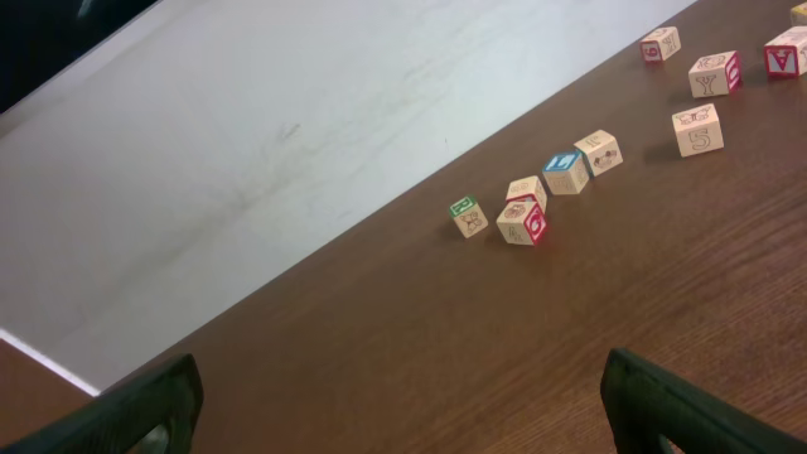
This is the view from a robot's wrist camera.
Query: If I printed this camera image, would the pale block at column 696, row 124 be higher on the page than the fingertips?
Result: Yes.
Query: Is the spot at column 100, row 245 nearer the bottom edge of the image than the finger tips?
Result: No.
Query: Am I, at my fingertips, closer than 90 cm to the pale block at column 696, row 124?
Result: Yes.
